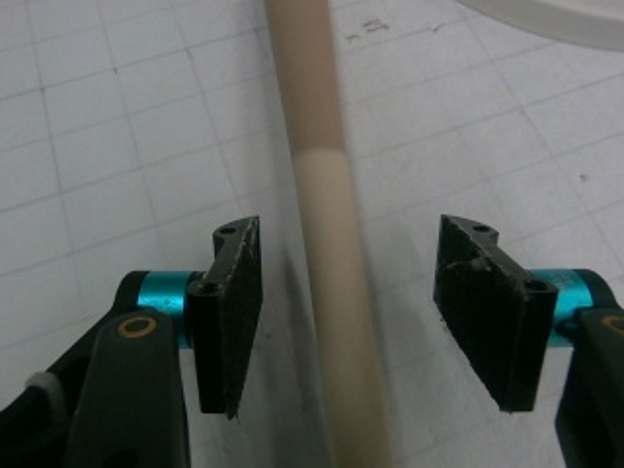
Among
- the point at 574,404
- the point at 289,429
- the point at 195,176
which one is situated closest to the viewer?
the point at 574,404

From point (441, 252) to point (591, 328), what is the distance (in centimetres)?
3.2

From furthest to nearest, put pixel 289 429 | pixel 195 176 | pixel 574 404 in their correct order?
pixel 195 176 > pixel 289 429 > pixel 574 404

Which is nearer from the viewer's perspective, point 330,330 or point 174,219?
point 330,330

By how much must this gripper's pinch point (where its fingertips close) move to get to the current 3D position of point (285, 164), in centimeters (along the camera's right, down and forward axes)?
(-1.5, -2.9, 1.2)

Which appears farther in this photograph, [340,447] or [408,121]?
[408,121]

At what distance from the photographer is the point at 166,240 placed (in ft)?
0.378

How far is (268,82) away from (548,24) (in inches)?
3.77

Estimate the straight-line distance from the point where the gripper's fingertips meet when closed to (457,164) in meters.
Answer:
0.048

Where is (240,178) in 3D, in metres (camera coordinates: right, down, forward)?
(-0.021, -0.016, 0.122)

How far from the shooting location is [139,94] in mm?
131

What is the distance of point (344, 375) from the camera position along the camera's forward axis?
0.083 m

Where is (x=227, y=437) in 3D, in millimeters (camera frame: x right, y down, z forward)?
(-20, 48, 99)

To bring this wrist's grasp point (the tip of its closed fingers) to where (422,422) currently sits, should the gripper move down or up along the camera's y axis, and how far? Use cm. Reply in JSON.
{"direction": "down", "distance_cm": 3.7}

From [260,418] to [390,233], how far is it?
5.9 cm

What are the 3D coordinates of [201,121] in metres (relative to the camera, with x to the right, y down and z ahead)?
(-0.034, -0.034, 0.129)

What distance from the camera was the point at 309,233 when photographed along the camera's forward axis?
0.093 meters

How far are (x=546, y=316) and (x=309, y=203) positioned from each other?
51mm

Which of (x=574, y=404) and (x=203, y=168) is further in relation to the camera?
(x=203, y=168)

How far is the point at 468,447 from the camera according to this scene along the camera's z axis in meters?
0.100

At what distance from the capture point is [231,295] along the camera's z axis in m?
0.072

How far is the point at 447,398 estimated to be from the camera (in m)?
0.103

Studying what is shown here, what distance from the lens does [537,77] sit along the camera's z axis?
0.139m

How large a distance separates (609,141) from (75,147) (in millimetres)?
162

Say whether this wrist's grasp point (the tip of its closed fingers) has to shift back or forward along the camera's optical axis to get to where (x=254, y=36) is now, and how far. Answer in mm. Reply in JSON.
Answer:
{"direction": "forward", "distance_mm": 29}

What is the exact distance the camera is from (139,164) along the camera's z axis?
12.3 centimetres
